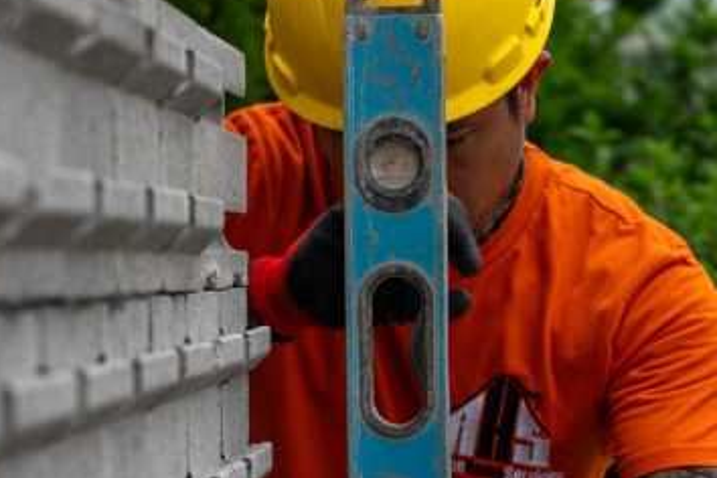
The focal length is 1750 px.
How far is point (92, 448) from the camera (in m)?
0.874
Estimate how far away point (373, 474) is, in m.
1.100
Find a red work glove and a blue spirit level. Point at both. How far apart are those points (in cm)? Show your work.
Red work glove: pixel (323, 278), depth ≈ 125.1 cm
Blue spirit level: pixel (381, 256), depth ≈ 108.6 cm
Difference in the image plane ≈ 2.7 cm
Depth difference = 125.1 - 108.6 = 16.5 cm
Total distance = √(difference in the image plane² + depth difference²) = √(2.7² + 16.5²) = 16.7 cm
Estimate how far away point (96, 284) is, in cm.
88.0
